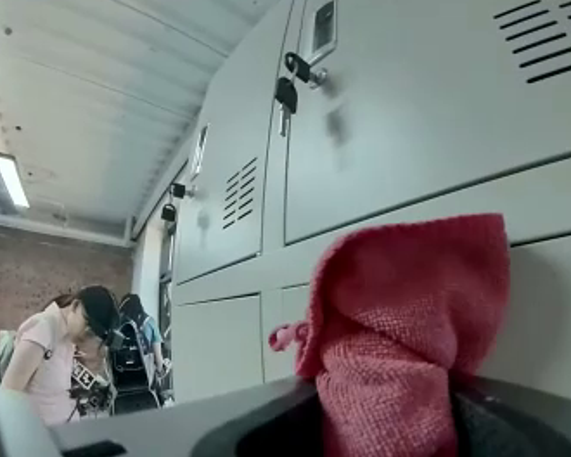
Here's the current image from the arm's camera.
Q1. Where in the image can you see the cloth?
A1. x=395, y=345

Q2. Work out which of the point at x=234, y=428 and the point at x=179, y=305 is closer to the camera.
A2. the point at x=234, y=428

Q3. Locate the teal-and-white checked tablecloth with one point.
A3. not in the image

